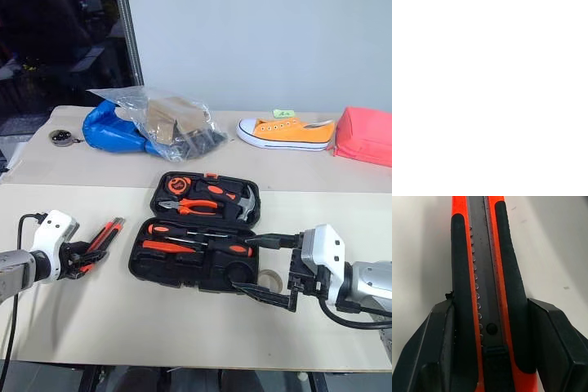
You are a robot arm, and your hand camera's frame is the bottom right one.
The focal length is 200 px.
- So which is further, pixel (585, 311) or pixel (543, 335)?
- pixel (585, 311)
- Tell me how far it is between pixel (585, 311) and pixel (469, 318). Measure in meters.
- 0.059 metres
- Which is closest to the camera between pixel (448, 342) and the knife at (483, 263)?
- pixel (448, 342)
- Is pixel (498, 327) nearer than 0.2 metres to the camera or not?
- yes
